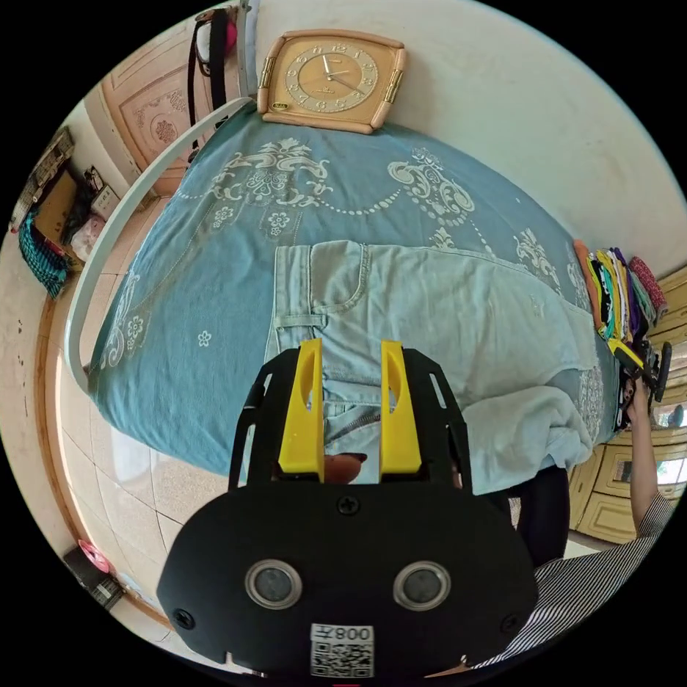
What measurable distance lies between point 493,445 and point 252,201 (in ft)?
1.802

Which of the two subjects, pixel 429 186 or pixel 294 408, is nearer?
pixel 294 408

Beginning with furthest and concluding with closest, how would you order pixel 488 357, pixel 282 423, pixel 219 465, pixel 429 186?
pixel 429 186, pixel 488 357, pixel 219 465, pixel 282 423

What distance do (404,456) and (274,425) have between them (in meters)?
0.049

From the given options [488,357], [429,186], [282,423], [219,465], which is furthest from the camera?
[429,186]

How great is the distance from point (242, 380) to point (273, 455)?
0.637 feet

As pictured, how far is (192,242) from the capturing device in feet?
0.830

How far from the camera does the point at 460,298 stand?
0.916 feet

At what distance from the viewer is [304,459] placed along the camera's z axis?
0.062 metres

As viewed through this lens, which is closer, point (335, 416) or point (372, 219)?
point (335, 416)

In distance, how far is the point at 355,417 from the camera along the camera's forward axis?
8.71 inches

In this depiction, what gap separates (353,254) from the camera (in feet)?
0.880

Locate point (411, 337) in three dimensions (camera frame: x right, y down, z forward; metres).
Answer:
(0.088, -0.008, 0.261)

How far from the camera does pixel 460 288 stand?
280 millimetres

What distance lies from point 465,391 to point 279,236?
0.347 metres

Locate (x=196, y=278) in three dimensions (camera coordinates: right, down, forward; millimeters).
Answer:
(-211, -94, 245)

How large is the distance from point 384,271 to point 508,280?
263 mm

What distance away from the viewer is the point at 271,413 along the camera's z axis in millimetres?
77

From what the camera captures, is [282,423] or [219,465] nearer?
[282,423]

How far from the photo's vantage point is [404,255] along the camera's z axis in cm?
28.2

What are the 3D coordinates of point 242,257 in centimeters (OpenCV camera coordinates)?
(-14.4, -12.2, 26.1)

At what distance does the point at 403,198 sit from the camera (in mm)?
326

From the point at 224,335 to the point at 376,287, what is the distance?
0.205 meters
